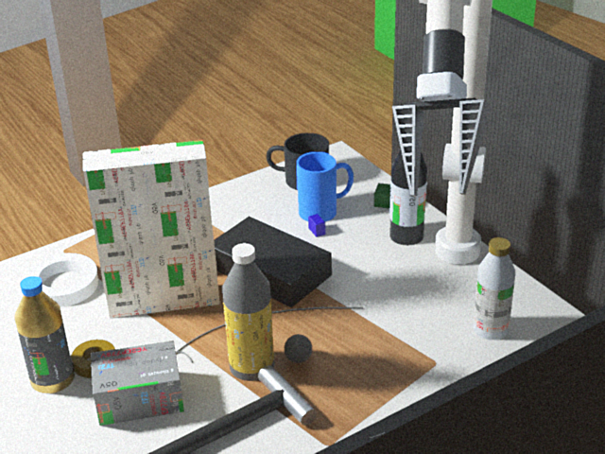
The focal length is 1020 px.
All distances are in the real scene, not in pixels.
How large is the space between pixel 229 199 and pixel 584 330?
32.69 inches

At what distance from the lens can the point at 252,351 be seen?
1.452 meters

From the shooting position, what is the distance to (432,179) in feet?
6.787

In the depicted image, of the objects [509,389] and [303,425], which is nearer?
[509,389]

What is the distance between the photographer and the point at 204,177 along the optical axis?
4.901 feet

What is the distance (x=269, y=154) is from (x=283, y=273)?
36.8cm

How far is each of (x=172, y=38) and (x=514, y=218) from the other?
274.2 cm

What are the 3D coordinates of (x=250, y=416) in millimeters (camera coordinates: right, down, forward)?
(-71, 261, 1400)

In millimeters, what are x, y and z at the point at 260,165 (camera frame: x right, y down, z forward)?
(-143, -211, 3457)

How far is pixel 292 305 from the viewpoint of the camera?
5.314 ft

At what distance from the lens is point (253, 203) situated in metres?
1.872

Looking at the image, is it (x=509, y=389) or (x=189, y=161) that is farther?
(x=189, y=161)

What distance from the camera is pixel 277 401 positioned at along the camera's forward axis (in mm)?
1420

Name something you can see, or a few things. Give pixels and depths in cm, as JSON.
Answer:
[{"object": "hammer", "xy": [246, 414], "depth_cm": 139.8}, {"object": "ball", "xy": [298, 348], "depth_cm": 148.7}]

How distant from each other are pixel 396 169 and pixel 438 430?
61.7 centimetres

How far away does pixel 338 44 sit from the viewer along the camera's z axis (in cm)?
423.1

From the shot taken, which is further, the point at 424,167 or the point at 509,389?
the point at 424,167

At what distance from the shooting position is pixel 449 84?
3.895 ft
